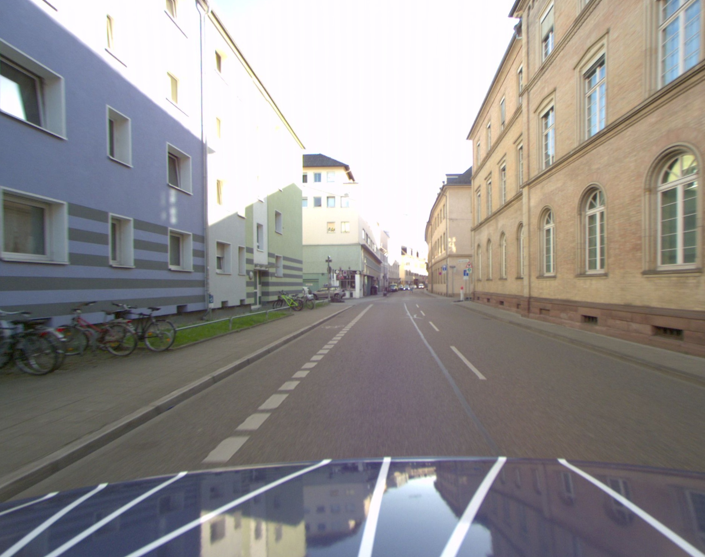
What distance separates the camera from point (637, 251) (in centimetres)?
797

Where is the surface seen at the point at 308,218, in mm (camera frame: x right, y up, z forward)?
(-4916, 6995, 41135)

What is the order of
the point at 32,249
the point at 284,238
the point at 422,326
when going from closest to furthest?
1. the point at 32,249
2. the point at 422,326
3. the point at 284,238

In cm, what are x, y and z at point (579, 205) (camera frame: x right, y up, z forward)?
(749, 241, 1049)

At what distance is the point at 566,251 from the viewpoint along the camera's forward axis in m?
11.3

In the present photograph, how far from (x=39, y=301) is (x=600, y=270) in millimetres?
14223

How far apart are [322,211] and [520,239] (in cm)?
2770

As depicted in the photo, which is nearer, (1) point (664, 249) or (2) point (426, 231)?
(1) point (664, 249)

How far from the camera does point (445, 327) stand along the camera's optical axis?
12.9 metres

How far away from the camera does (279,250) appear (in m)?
21.8

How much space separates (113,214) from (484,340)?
10.8 metres

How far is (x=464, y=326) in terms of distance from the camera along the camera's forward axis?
44.1 ft

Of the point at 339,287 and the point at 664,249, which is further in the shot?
the point at 339,287

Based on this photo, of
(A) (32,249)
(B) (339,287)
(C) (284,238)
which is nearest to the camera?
(A) (32,249)

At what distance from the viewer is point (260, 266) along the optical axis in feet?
61.9

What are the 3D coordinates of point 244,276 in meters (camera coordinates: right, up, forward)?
(-5.00, 0.07, 16.74)

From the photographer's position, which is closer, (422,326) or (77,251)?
(77,251)

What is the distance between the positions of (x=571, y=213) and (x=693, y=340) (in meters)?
5.84

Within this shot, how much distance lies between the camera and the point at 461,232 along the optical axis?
127ft

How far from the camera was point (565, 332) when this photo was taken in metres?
10.7

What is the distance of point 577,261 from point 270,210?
16.0 metres

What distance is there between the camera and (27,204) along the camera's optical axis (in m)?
7.72

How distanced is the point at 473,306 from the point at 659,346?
50.8 feet
